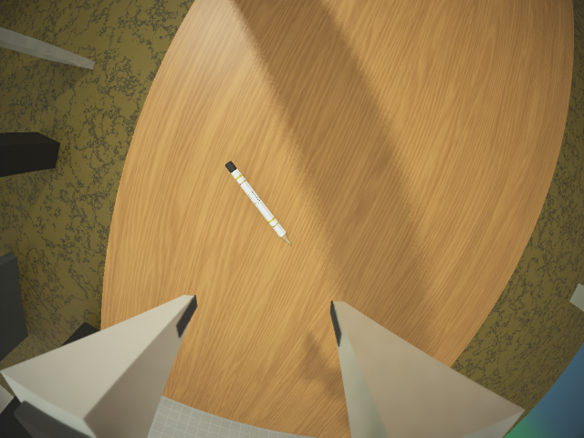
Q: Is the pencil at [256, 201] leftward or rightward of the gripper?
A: Left, that's it.
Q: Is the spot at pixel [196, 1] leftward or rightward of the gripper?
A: Left, that's it.
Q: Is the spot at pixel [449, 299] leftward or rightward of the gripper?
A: Right, that's it.
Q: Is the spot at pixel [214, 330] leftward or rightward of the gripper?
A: Left, that's it.
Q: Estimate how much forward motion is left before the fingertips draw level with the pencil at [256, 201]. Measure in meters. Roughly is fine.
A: Around 0.19 meters forward.
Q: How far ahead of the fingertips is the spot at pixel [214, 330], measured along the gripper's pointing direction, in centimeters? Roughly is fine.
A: The spot at pixel [214, 330]: 19 centimeters.
